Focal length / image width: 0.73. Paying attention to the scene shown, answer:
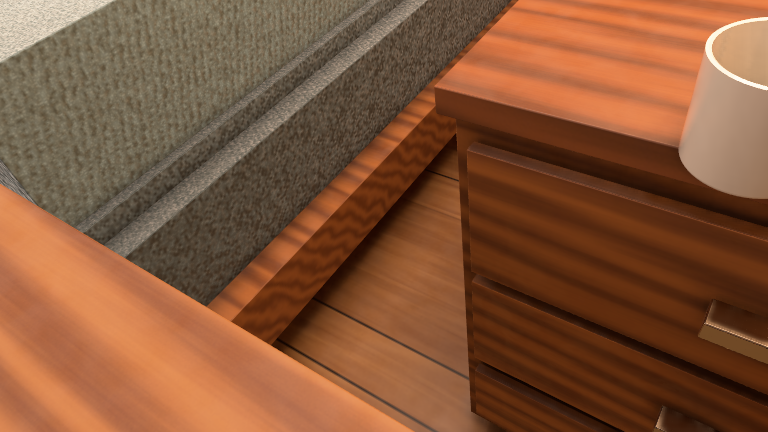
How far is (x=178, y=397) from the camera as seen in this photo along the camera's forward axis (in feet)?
1.12

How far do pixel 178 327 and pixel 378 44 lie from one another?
2.900 ft

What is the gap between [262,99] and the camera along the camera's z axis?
1.00 m

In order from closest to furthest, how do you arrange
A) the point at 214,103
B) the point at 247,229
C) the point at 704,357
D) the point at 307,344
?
the point at 704,357 < the point at 214,103 < the point at 247,229 < the point at 307,344

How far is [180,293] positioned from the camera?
0.40 m

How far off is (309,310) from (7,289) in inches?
36.99

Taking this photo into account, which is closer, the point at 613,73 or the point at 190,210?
the point at 613,73

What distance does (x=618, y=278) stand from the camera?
1.980ft

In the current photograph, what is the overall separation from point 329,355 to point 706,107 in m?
0.99

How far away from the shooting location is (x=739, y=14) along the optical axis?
23.69 inches

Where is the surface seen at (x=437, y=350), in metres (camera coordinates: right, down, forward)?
(0.116, 0.291, 1.223)

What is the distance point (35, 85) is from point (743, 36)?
2.462ft

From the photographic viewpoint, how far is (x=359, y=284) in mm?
1377

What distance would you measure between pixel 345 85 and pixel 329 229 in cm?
28.2

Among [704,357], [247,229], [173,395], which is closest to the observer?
[173,395]

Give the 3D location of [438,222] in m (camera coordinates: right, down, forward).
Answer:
(0.143, 0.017, 1.487)

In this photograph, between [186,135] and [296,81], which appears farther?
[296,81]

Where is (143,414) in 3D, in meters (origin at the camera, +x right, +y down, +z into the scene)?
(-0.143, 0.118, 0.336)

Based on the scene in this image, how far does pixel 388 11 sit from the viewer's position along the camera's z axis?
1.22 meters

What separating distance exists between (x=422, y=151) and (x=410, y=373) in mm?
503

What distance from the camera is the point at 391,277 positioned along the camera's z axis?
137.9 cm

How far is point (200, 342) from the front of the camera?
36.7 centimetres
